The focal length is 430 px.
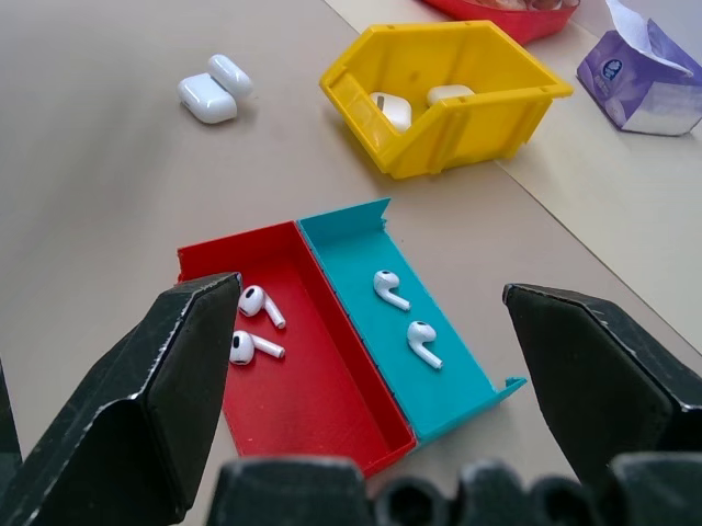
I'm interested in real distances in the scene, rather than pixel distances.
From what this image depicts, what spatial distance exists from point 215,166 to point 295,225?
10.3 cm

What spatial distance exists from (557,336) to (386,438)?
0.150 meters

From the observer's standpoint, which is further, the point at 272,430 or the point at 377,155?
the point at 377,155

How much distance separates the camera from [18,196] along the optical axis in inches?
10.52

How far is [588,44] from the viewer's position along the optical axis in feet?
1.990

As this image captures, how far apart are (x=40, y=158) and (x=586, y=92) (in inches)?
22.15

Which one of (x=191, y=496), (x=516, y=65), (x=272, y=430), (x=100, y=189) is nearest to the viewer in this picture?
(x=191, y=496)

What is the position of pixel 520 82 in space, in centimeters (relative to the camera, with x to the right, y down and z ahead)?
(15.8, -16.3, 38.9)

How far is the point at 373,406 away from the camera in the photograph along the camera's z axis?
217 millimetres

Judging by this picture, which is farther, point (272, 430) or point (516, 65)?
point (516, 65)

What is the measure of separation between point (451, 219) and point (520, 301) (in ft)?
0.795

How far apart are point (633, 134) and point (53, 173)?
0.558 meters

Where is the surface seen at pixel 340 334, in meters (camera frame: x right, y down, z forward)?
(-0.003, 0.039, 0.234)

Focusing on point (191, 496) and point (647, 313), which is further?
point (647, 313)

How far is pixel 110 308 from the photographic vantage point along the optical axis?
0.232 metres

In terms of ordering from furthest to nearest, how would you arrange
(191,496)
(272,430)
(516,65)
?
(516,65)
(272,430)
(191,496)

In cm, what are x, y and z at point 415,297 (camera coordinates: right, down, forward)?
(4.4, 2.2, 27.6)

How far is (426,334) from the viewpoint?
0.250 m

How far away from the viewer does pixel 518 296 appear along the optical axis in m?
0.098

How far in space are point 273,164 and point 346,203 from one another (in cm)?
6.4

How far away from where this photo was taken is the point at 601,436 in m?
0.069

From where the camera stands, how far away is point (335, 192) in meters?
0.325

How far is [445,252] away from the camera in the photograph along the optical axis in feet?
1.009
